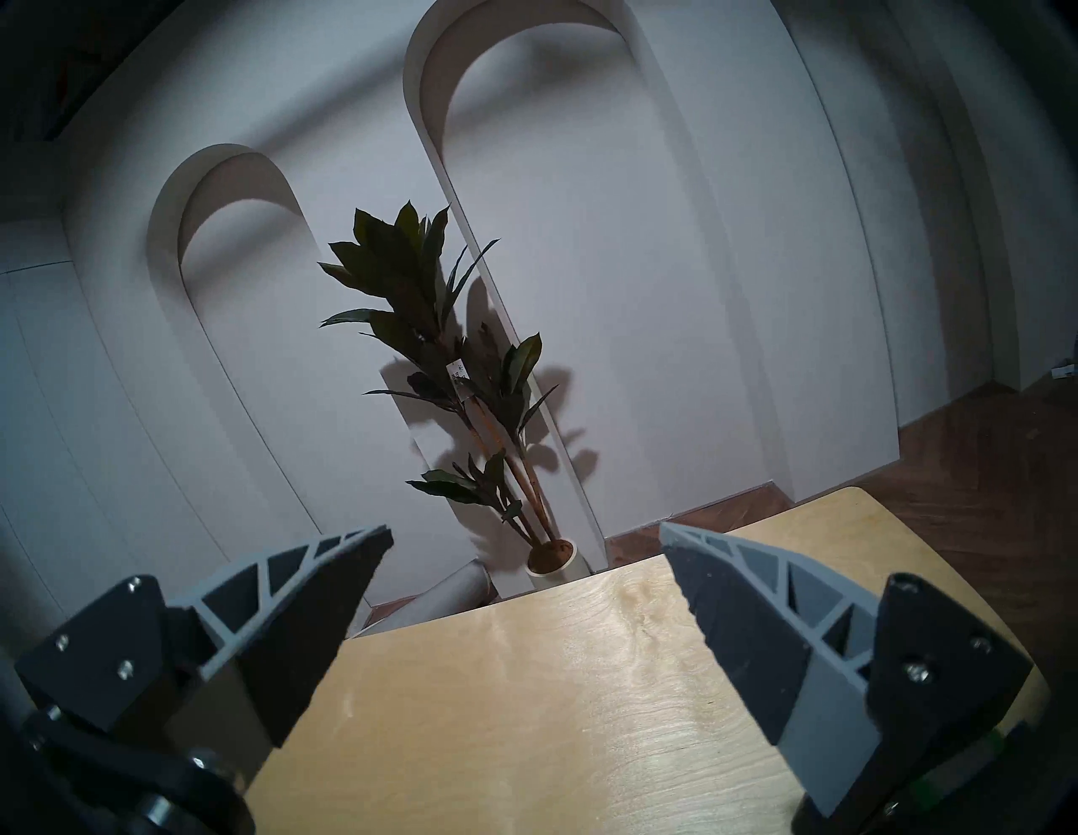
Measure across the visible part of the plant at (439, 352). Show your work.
Real span ≈ 111.3 cm
Opposite edges: (381, 220), (521, 536)
Span in the image = sqrt((521 - 381)^2 + (536 - 220)^2) = 346 px
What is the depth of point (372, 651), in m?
0.603
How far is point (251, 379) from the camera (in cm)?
173.4
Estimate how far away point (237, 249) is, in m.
1.558
